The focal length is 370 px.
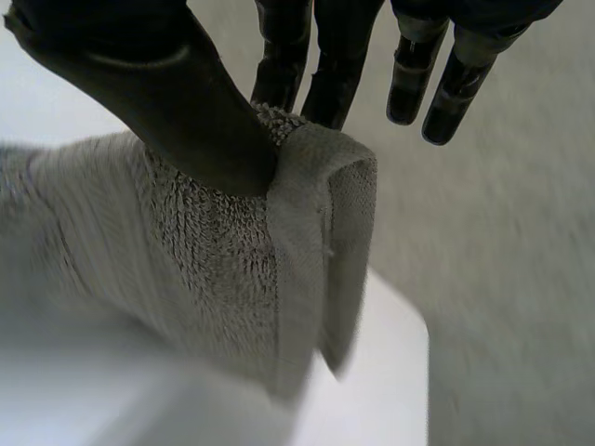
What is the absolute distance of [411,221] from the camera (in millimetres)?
614

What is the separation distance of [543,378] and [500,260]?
21.1 centimetres

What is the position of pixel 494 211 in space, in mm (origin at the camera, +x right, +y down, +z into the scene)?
(311, -13, 567)

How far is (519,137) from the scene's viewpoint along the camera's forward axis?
21.05 inches

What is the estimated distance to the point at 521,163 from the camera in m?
0.54

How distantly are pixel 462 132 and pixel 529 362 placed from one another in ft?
1.29

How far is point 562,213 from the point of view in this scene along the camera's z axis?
0.54m

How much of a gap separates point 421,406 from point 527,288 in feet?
0.91

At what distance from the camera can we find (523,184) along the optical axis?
545 millimetres

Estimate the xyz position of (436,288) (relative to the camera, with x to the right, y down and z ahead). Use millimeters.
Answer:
(242, 117, 622)

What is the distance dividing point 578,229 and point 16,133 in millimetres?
734

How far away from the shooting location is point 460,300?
0.61m

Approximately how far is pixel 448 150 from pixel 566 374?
0.41 meters

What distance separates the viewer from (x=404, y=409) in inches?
16.26

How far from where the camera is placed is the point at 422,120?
576 mm

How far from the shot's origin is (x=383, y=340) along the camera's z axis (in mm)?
504

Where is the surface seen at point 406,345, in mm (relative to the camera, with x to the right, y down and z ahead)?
(162, 181, 527)

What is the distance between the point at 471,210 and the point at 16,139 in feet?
2.00
